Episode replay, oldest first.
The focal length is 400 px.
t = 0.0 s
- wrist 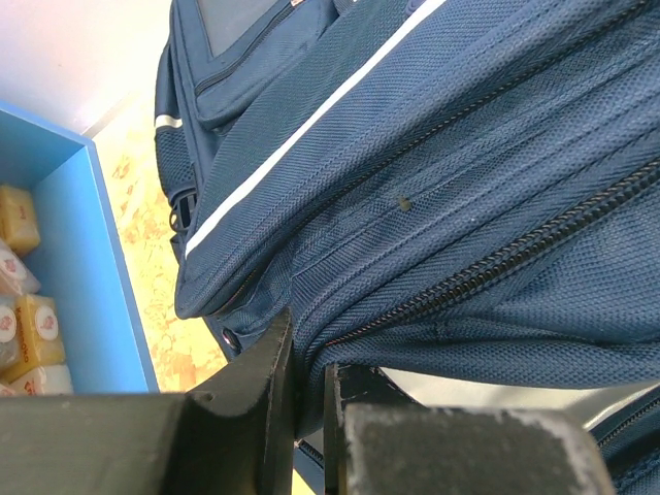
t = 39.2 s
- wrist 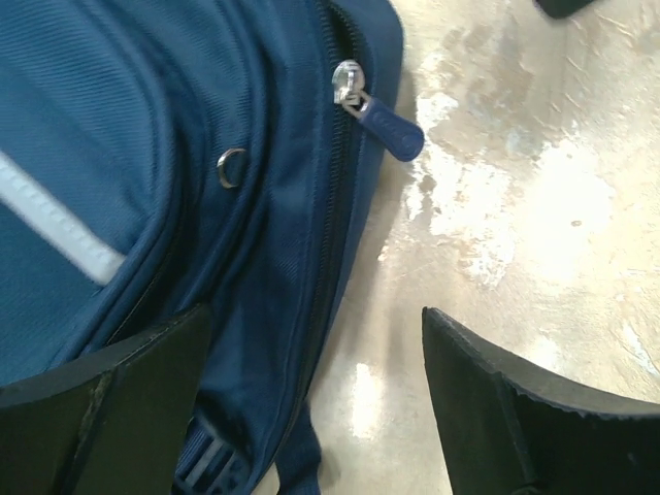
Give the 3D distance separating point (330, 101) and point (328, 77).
It comes to 0.7 centimeters.
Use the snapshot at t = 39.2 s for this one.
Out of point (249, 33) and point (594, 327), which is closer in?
Pretty sure it's point (249, 33).
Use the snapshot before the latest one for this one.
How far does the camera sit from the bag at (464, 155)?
The bag at (464, 155) sits about 9.6 centimeters away.
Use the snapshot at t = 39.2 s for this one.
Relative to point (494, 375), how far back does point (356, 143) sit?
5.1 centimeters.
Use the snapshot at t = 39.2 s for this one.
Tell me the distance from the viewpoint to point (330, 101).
About 12.5 centimeters from the camera.
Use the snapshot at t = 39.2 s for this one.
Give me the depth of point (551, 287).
18.0 centimeters, roughly.
